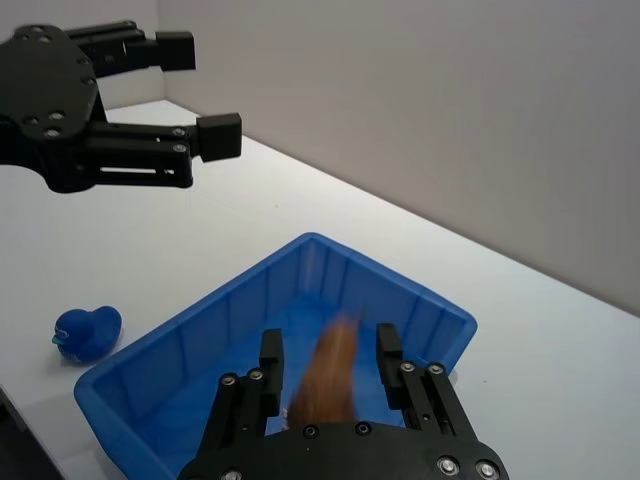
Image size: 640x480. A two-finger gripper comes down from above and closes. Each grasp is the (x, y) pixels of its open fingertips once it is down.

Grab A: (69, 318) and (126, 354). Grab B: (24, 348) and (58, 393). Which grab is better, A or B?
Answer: A

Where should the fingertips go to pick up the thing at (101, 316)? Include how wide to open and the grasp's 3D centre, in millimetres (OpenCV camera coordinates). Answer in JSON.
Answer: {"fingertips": [[49, 377], [133, 303]], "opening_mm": 89, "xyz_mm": [-188, 82, 332]}

